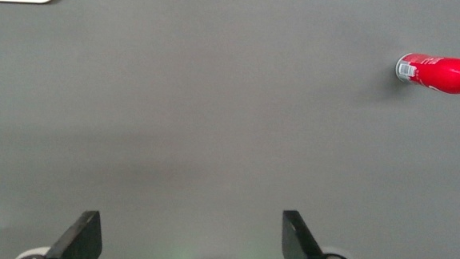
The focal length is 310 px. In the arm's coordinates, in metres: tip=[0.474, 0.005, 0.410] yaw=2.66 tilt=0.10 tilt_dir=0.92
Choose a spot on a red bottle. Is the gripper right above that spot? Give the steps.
Red bottle: pixel (438, 73)
Where the gripper would land: (206, 87)
Offset right in the picture ~ 0.329 m
Offset up in the picture ~ 0.032 m
Picture right, in the arm's axes = (cos(yaw), sin(yaw)) = (cos(2.66), sin(2.66)) = (-0.886, 0.463)
Picture up, in the arm's axes = (-sin(yaw), cos(yaw)) = (-0.463, -0.886)
Move = offset right * picture right + offset up * picture up = 0.329 * (-0.886, 0.463) + 0.032 * (-0.463, -0.886) = (-0.306, 0.124) m
New position = tip + move = (0.474, 0.005) + (-0.306, 0.124) = (0.168, 0.129) m
Length of the move = sqrt((-0.306)**2 + 0.124**2) = 0.330 m
Lined up (within 0.02 m)? 0.330 >= 0.02, so no
